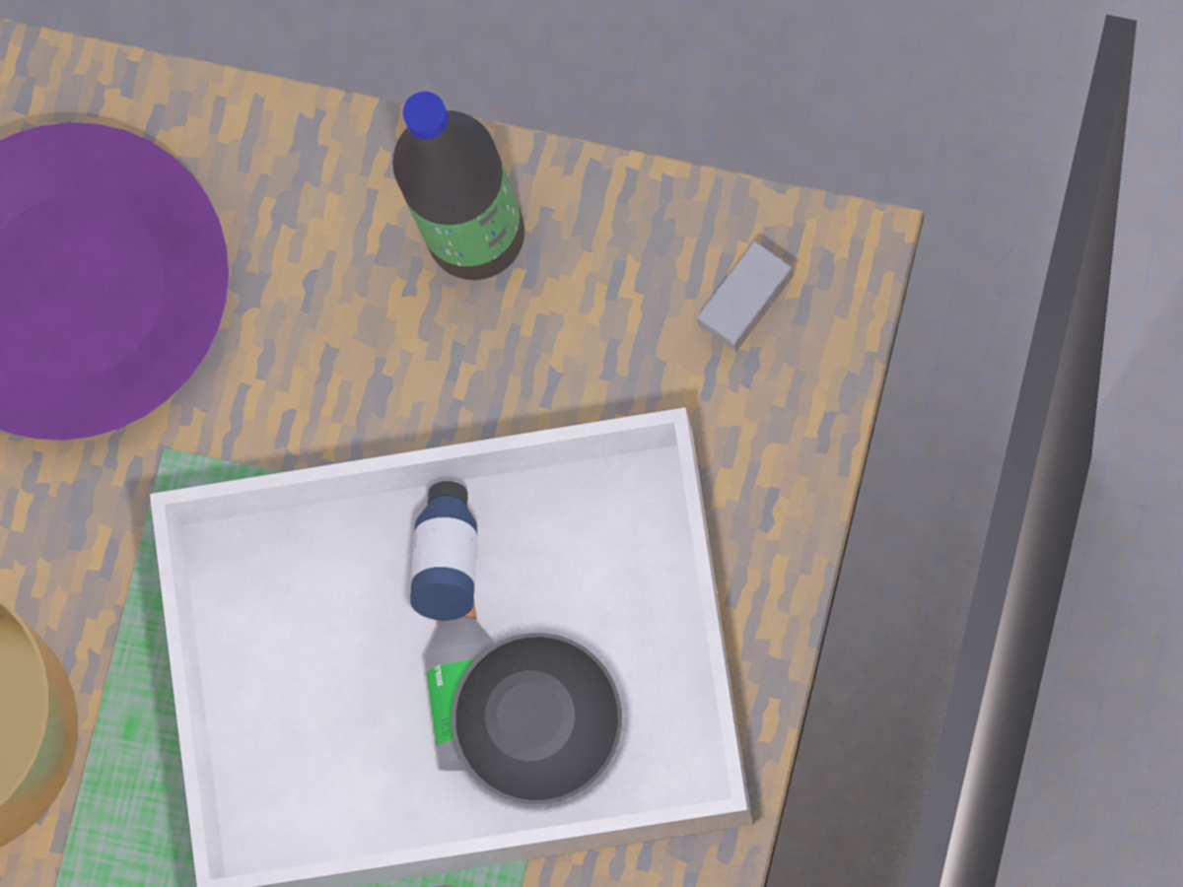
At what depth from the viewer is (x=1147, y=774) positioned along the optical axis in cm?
379.6

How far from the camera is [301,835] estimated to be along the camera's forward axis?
3107 millimetres

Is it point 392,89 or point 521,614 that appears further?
point 392,89

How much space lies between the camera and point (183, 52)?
4.040 m

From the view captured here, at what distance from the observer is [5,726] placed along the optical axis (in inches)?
123.96

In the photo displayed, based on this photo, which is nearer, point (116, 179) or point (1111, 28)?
point (1111, 28)

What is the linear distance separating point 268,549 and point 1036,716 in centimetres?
93.7

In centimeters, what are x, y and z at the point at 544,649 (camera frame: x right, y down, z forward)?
(-3.4, 15.0, 304.6)

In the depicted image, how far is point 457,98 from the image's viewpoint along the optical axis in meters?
4.004

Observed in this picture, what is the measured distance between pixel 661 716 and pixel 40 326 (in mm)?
566

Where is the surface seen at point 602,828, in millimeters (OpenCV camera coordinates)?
(8, 276, 3015)

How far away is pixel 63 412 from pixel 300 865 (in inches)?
15.47

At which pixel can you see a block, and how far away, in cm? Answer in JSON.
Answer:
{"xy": [744, 297], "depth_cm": 315.0}

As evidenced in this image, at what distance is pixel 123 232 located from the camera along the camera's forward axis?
3.229 metres

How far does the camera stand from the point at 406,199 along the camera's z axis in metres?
3.040

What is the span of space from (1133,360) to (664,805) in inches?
38.42

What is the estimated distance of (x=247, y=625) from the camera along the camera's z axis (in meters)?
3.147

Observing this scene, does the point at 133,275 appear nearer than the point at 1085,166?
No
